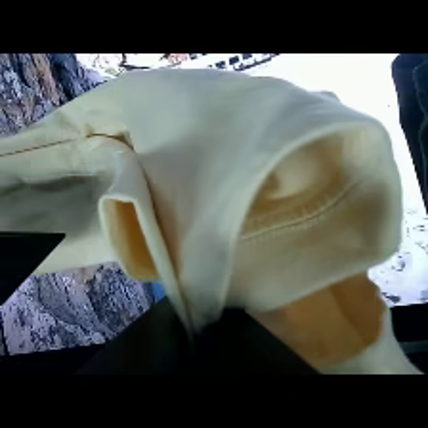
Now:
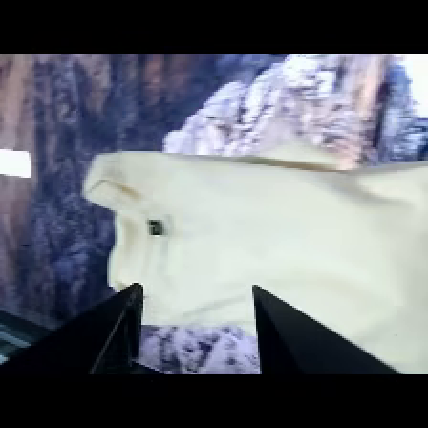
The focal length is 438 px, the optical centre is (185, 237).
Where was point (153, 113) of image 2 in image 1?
out of view
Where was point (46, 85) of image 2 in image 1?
out of view
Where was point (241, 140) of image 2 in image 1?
out of view
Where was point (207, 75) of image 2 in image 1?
out of view
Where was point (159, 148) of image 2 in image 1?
out of view
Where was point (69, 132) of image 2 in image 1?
out of view
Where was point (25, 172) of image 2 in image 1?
out of view
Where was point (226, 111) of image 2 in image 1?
out of view
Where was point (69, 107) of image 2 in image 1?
out of view
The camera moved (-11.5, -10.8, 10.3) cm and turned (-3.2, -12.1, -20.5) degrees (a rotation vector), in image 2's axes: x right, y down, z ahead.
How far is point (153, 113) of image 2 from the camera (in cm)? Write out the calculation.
Match in image 1: out of view, so can't triangulate
Estimated depth ≈ 42.7 cm
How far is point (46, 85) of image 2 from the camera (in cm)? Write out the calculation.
Match in image 1: out of view, so can't triangulate
Estimated depth ≈ 49.9 cm
